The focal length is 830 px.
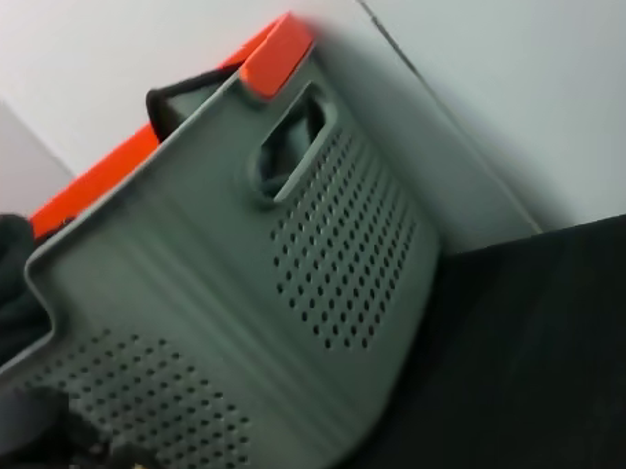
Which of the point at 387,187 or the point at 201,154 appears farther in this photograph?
the point at 387,187

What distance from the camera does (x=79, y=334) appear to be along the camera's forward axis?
1.432 ft

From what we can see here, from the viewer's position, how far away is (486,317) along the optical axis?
1.617ft

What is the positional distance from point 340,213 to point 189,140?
11.2 cm

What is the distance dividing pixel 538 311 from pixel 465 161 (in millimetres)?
127

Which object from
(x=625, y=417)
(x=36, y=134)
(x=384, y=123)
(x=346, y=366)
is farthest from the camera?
(x=36, y=134)

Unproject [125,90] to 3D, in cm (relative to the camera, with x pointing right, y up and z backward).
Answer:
(-15.4, 12.0, -69.8)

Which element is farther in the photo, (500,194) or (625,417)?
(500,194)

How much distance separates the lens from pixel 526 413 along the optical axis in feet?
1.312

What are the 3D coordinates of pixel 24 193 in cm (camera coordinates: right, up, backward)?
(-26.3, 3.8, -78.5)

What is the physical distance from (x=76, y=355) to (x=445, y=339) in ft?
0.691

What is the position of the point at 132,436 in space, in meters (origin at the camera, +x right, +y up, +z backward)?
(-0.098, -0.111, -0.472)

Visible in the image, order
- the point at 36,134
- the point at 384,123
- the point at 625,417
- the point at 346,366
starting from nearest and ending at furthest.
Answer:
the point at 625,417 → the point at 346,366 → the point at 384,123 → the point at 36,134

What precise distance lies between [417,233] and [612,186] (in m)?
0.128

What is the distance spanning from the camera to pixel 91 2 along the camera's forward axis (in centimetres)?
65.5

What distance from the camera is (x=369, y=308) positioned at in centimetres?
48.0

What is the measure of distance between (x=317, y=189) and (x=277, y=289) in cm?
7.4

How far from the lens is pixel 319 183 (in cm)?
48.8

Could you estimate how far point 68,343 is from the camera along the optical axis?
17.38 inches

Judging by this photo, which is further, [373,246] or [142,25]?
[142,25]

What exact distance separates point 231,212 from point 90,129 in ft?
1.220

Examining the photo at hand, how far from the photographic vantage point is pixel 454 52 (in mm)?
498

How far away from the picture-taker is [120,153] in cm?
67.9
